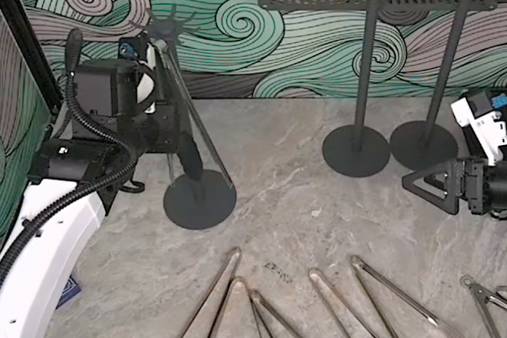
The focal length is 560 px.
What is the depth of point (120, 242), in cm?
101.3
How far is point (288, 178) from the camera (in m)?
1.108
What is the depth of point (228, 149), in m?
1.159
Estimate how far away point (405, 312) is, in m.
0.924
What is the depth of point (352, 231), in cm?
103.1
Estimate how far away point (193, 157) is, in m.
0.871
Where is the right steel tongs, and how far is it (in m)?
(319, 295), 0.942 m
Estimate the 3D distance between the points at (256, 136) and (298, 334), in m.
0.444
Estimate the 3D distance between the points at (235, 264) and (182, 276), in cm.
9.4
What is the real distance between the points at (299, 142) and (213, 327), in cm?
42.9
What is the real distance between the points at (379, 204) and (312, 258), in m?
0.174
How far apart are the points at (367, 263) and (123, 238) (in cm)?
44.1
